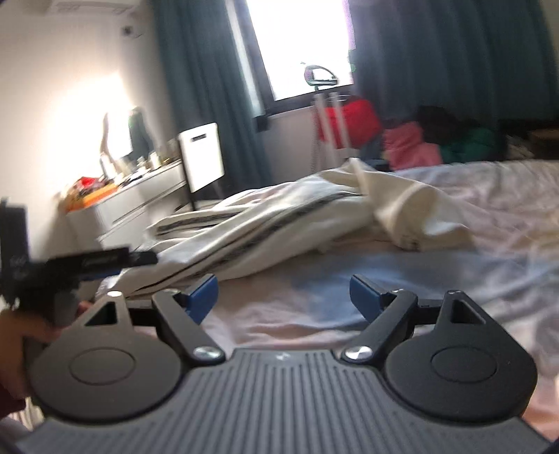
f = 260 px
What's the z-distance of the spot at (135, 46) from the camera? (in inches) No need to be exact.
Roughly 61 inches from the viewpoint.
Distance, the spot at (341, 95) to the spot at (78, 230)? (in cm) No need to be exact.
Approximately 182 centimeters.
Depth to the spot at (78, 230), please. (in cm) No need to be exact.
Approximately 122 centimeters.
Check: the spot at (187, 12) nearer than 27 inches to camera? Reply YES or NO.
NO
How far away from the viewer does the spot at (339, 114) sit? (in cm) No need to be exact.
It's 132 centimeters away.
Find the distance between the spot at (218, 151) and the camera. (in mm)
It's roughly 1654 millimeters from the lens.
